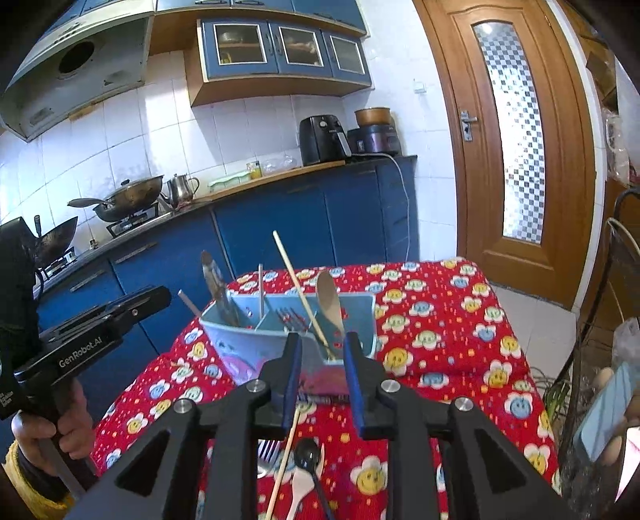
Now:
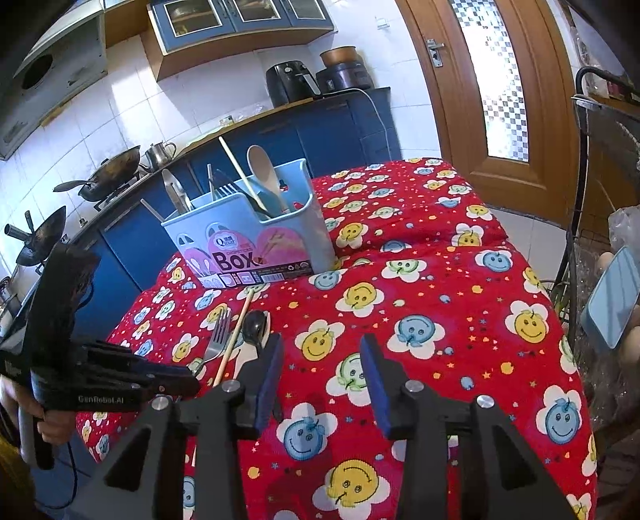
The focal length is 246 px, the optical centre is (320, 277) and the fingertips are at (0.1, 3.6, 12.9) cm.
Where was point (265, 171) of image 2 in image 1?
[328, 297]
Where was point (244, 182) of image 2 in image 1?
[302, 300]
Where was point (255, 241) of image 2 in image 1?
[311, 373]
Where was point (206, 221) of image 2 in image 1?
[260, 345]
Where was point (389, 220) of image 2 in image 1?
[432, 352]
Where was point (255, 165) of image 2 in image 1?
[320, 290]
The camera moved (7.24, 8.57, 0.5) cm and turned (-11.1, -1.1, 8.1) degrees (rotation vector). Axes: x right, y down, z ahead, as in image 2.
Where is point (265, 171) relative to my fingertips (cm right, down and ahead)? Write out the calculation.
In image 1: (328, 297)
Lens distortion: too large to triangulate
Depth: about 23.8 cm
Right of the camera: about -5.9 cm
Down from the camera: about -11.2 cm
Offset = (right, down, depth) - fingertips = (-5.9, -11.2, 23.8) - (0.1, 3.6, 12.9) = (-6.0, -14.8, 10.9) cm
Between the fingers? no
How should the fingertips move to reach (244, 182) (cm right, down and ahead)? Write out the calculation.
In image 1: (302, 300)
Lens distortion: too large to triangulate
Depth: about 25.4 cm
Right of the camera: about -8.6 cm
Down from the camera: about -10.8 cm
Offset = (right, down, depth) - fingertips = (-8.6, -10.8, 25.4) - (0.1, 3.6, 12.9) = (-8.7, -14.4, 12.5) cm
Between the fingers? no
